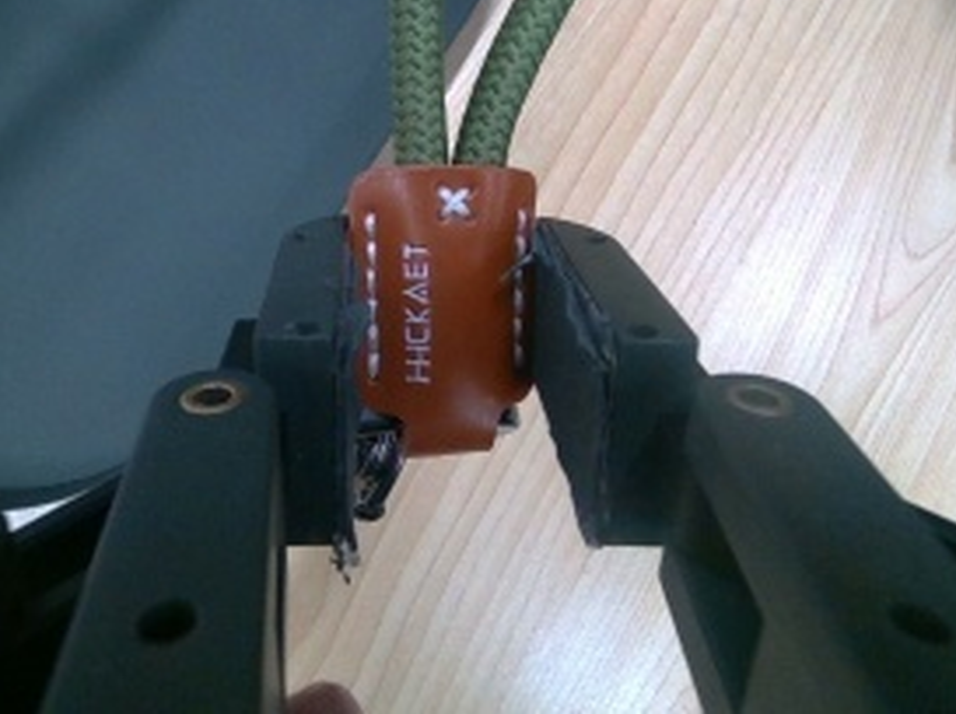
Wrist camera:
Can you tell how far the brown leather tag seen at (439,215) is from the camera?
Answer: ~9.8 centimetres.
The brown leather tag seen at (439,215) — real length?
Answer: ~3.9 centimetres.
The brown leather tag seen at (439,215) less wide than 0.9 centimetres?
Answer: No.
